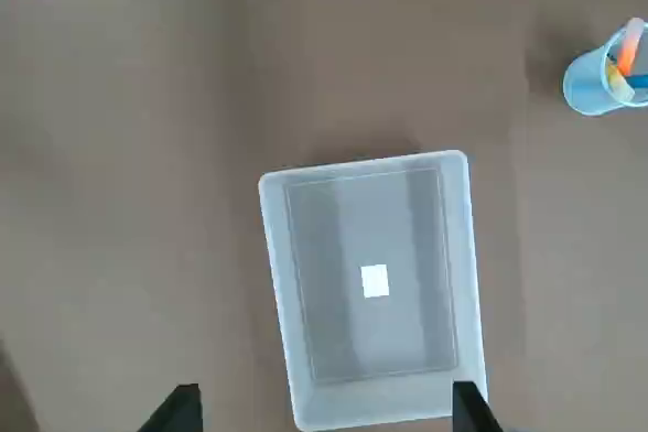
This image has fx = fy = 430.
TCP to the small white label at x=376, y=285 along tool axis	44.2 cm
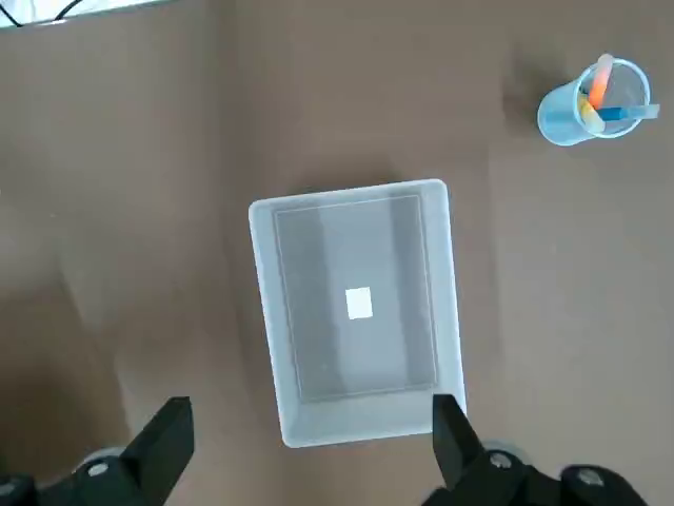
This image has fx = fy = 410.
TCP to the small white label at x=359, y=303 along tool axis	44.2 cm
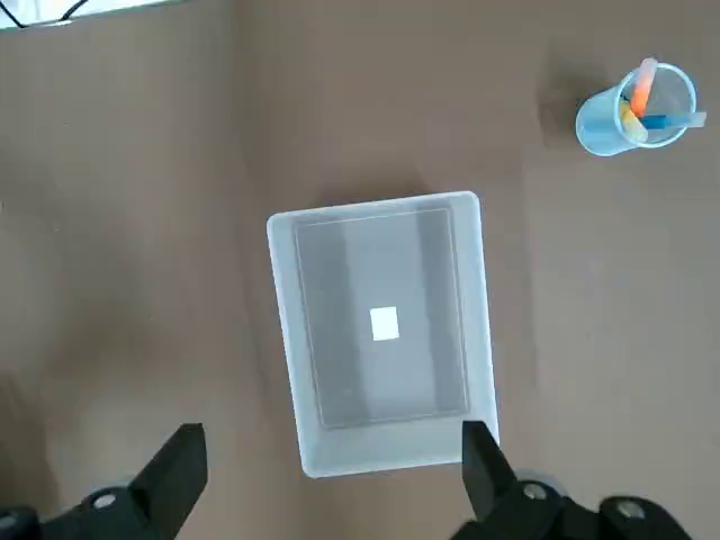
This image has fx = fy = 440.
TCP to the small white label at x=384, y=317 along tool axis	44.2 cm
